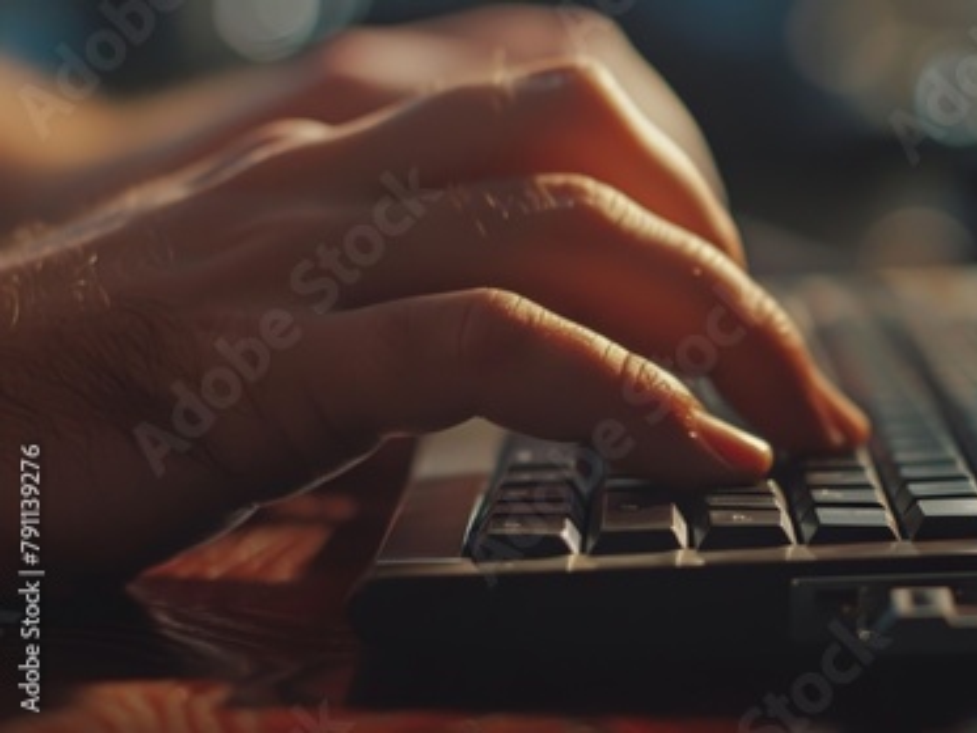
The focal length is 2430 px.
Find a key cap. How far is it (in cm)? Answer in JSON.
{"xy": [527, 537], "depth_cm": 42.6}
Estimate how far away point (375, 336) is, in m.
0.454
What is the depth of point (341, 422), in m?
0.459
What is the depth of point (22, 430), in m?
0.464
